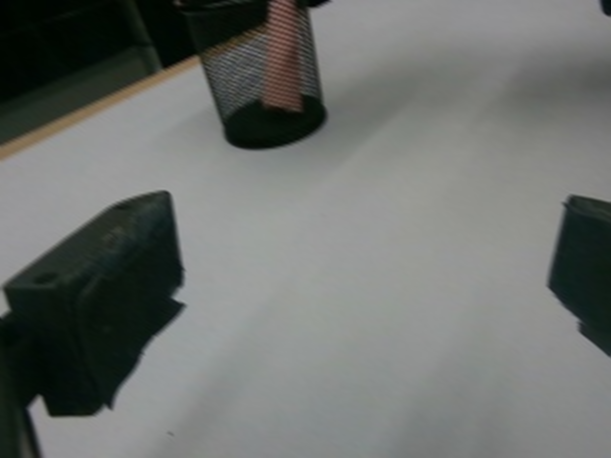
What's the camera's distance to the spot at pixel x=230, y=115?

30.7 centimeters

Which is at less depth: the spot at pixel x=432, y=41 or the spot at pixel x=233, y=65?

the spot at pixel x=233, y=65

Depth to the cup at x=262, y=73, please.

28.1 centimeters

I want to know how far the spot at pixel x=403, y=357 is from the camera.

15.7 centimeters

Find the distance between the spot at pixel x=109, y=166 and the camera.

33.6 centimeters

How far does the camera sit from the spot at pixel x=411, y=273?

19.0 centimeters

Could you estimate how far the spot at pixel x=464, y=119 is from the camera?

29.4 centimeters

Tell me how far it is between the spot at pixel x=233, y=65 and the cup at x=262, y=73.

1.9 centimeters

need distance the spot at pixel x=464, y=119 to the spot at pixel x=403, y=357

20.4 centimeters

